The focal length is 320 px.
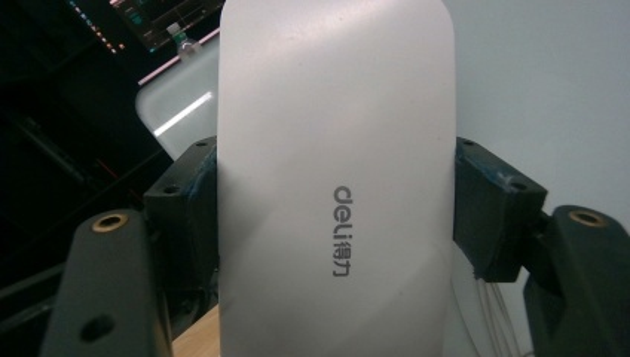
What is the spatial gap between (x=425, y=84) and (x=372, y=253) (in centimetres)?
4.6

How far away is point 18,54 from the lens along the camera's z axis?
1296mm

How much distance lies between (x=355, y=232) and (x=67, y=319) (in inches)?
2.33

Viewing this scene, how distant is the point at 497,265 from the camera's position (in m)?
0.07

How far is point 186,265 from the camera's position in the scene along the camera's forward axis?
0.07 metres

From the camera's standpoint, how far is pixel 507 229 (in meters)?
0.07

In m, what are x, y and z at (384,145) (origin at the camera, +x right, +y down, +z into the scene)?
(0.018, -0.009, 0.083)

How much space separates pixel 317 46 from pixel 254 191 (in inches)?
1.60

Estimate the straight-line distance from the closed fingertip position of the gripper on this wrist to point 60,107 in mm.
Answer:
1715

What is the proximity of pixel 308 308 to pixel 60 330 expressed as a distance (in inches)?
2.21

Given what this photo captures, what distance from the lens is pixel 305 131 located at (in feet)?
0.27

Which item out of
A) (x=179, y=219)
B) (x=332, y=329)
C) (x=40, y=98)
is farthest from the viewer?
(x=40, y=98)

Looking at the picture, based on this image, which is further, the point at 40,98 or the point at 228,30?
the point at 40,98

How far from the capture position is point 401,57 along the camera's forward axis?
0.08 m

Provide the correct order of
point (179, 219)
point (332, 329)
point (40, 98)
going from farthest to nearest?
point (40, 98) > point (332, 329) > point (179, 219)

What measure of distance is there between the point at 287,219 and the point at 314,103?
0.099 feet

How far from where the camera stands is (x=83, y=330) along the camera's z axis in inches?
1.79

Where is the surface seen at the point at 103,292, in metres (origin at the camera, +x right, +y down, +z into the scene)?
(-0.033, 0.018, 0.050)

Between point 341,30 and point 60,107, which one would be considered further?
point 60,107

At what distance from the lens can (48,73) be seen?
1328mm

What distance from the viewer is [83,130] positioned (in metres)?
1.44

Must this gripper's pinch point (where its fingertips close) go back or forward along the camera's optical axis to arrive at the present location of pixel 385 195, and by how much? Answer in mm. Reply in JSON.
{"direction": "back", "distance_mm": 25}

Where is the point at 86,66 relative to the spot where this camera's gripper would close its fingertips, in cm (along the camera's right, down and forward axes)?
(-98.1, -47.7, 125.9)

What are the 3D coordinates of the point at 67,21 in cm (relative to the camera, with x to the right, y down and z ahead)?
(-101.3, -64.3, 130.9)

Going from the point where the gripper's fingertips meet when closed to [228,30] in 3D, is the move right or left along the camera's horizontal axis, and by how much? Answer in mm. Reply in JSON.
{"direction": "left", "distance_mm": 27}
